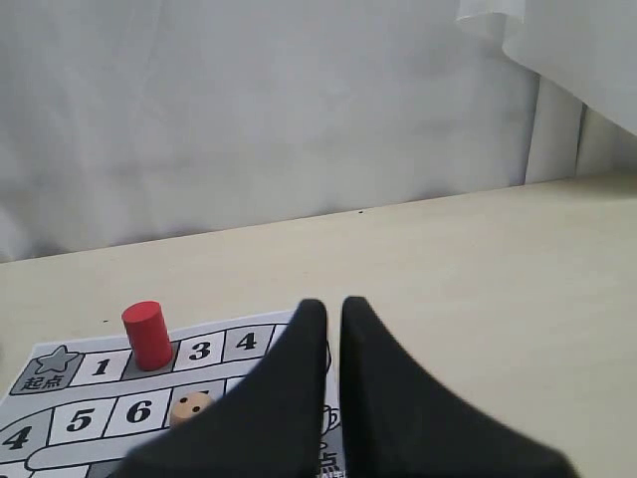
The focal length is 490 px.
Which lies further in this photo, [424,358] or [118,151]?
[118,151]

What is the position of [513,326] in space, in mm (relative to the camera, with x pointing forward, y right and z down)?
(461, 183, 99)

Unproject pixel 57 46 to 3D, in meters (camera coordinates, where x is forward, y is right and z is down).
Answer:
(0.616, -0.324, -0.216)

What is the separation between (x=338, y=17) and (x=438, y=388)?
25.19 inches

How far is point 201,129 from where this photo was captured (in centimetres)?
68.1

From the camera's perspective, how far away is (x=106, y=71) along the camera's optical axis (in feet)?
2.088

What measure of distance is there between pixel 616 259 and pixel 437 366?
277 mm

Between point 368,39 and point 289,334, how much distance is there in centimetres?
63.0

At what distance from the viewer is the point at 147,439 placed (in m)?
0.380

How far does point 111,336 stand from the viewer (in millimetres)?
508

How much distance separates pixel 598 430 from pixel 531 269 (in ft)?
0.746

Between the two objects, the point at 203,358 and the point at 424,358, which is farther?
the point at 203,358

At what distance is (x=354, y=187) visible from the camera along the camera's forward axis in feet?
2.445

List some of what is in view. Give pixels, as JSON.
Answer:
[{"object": "die", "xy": [191, 408]}]

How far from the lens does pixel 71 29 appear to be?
24.05 inches

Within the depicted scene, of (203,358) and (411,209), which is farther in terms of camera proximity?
(411,209)

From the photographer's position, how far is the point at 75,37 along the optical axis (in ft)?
2.018

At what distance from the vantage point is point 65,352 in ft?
1.620
